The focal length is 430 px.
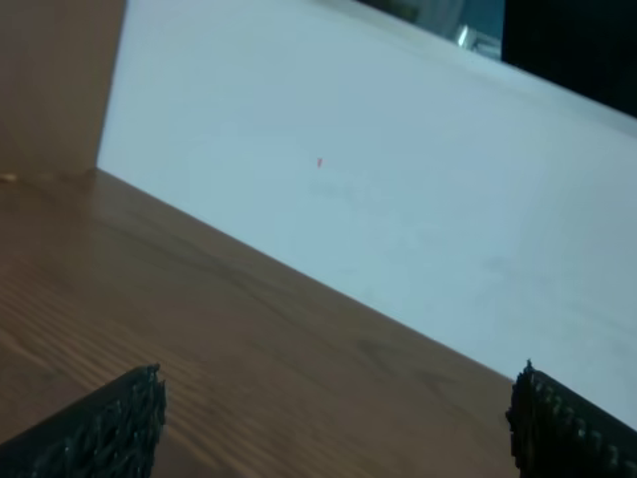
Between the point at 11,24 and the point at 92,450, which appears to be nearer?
the point at 92,450

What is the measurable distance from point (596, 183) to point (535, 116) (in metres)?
0.11

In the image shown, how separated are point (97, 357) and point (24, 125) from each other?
393 millimetres

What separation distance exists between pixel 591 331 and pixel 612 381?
8.3 cm

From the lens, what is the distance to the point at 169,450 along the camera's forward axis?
1.108 feet

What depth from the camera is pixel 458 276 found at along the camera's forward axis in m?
0.60

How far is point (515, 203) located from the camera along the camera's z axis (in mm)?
551

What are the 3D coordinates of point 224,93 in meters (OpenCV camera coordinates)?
(-0.141, -0.220, 0.659)

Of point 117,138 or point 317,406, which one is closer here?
point 317,406

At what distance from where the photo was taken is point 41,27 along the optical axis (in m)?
0.57

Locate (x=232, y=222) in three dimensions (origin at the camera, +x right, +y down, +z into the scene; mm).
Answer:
(-139, -27, 714)

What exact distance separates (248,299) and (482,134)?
37.1 cm

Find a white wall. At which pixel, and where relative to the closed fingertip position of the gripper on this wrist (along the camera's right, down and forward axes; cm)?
(446, 199), offset (17.2, -8.8, 48.8)

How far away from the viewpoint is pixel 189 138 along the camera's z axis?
2.293 feet

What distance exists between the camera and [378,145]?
1.970 feet

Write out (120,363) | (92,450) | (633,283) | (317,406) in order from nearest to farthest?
(92,450)
(120,363)
(317,406)
(633,283)

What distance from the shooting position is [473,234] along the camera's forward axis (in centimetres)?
58.2

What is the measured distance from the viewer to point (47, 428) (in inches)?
2.69
